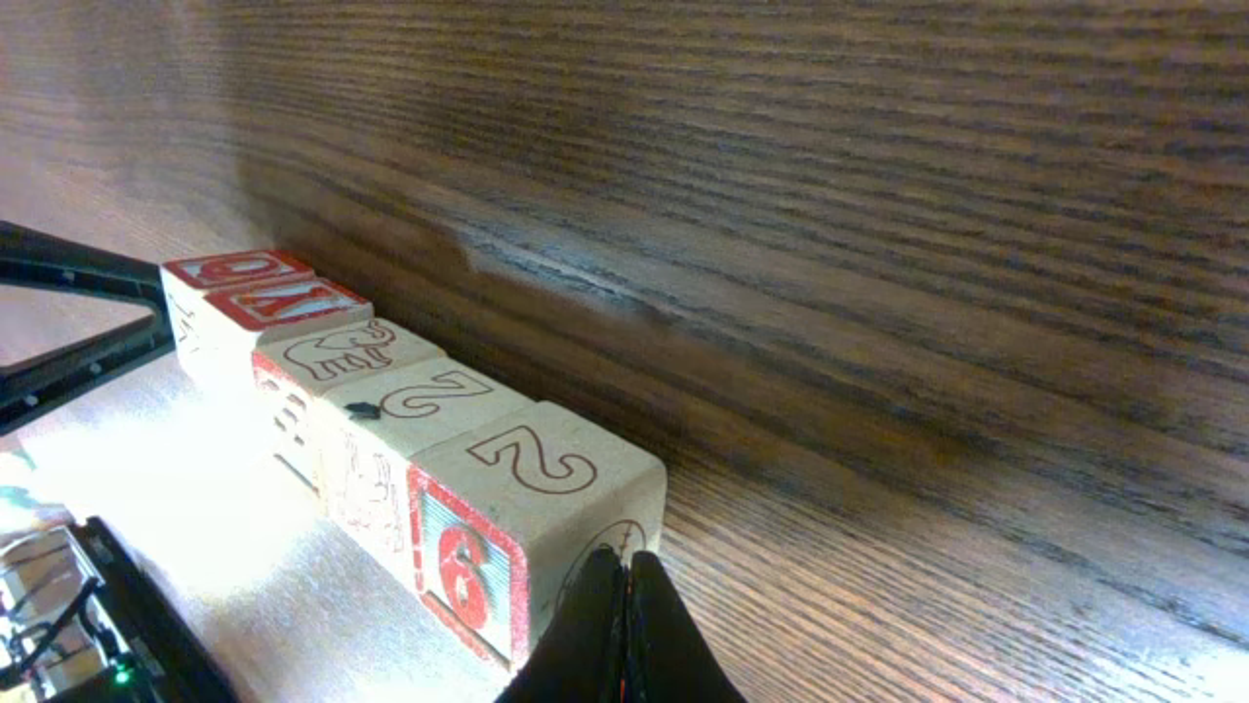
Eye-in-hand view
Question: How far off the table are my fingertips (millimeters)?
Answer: 23

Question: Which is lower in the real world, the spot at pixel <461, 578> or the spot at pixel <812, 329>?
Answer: spot at pixel <812, 329>

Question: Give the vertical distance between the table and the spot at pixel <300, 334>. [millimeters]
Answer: 23

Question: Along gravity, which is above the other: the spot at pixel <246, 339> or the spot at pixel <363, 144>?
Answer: spot at pixel <246, 339>

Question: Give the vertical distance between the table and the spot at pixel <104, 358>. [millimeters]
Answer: 45

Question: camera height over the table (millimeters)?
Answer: 84

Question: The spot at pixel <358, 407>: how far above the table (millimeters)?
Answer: 31

